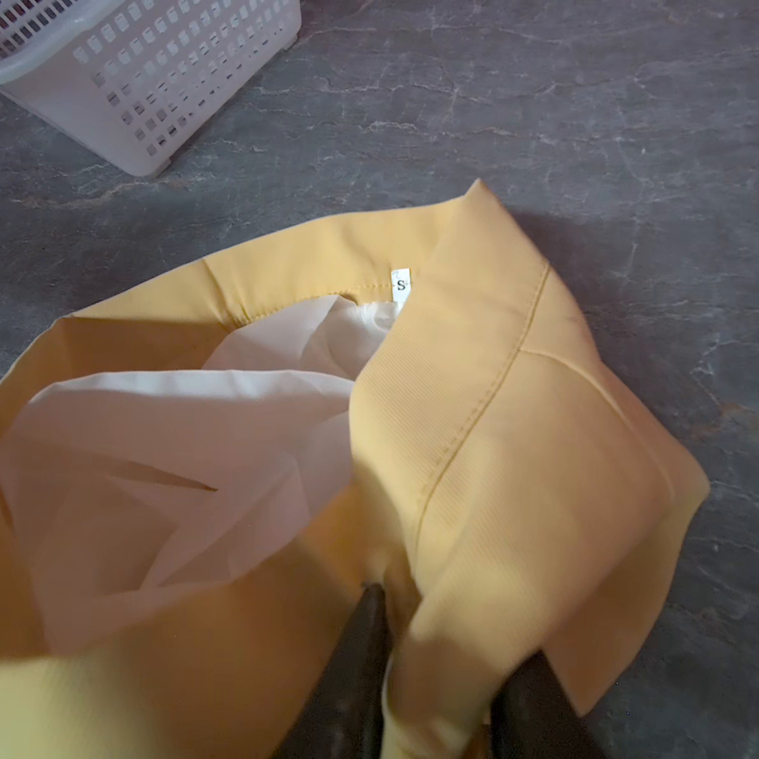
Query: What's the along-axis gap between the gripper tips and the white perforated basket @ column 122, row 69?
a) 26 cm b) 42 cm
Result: a)
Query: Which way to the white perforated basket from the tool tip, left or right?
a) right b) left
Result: b)
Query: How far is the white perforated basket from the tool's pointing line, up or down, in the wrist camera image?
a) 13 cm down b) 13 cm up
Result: b)
